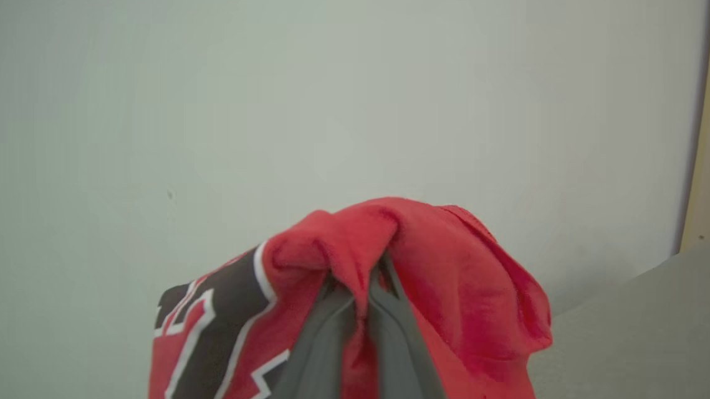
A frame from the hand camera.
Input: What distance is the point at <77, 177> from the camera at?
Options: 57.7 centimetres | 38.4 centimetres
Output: 38.4 centimetres
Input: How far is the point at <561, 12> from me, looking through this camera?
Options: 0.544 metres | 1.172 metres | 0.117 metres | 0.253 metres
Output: 0.544 metres
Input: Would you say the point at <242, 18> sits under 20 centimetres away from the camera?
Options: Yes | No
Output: No
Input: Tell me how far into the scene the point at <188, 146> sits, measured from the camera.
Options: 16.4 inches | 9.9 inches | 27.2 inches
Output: 16.4 inches
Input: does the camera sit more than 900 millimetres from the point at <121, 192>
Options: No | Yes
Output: No
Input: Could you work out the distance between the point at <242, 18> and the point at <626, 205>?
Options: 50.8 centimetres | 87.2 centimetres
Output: 87.2 centimetres
